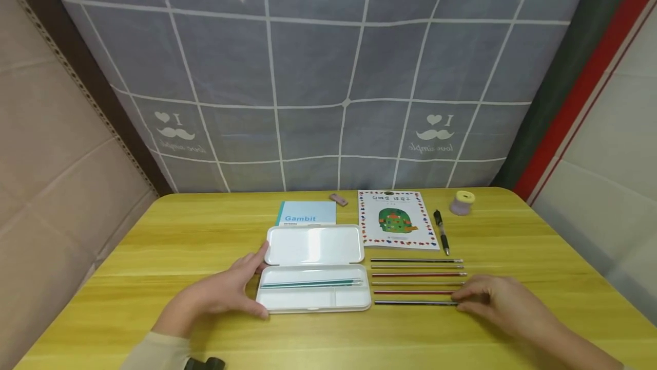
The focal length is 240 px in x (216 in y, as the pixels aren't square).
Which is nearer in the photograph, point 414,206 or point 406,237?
point 406,237

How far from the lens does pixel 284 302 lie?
41.5 cm

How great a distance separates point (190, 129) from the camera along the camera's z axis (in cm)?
54.1

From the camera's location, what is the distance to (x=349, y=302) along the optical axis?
42.2 centimetres

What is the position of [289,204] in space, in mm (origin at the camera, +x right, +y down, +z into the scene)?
(-106, 58, 629)

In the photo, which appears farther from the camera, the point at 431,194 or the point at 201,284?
the point at 431,194

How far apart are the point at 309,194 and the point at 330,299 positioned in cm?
32.9

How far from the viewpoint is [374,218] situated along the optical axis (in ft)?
1.90

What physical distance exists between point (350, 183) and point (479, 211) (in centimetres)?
33.7

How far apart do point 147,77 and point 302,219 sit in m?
0.45

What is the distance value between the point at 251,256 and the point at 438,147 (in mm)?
525

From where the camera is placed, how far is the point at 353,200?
636 mm

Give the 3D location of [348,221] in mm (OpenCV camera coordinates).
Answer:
(45, 99, 578)

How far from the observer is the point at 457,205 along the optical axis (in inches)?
23.21

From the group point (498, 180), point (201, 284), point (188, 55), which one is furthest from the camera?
point (498, 180)

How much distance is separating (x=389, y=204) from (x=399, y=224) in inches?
2.91

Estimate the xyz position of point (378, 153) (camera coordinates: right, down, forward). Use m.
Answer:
(0.132, -0.092, 0.642)

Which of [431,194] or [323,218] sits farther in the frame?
[431,194]

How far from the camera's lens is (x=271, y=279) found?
17.72 inches

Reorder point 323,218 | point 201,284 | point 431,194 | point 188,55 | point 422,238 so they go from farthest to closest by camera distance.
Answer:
point 431,194
point 323,218
point 422,238
point 188,55
point 201,284

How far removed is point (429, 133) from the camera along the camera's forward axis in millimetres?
589

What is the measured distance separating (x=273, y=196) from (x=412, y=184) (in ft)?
1.33

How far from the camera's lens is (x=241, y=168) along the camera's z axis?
62.3 cm
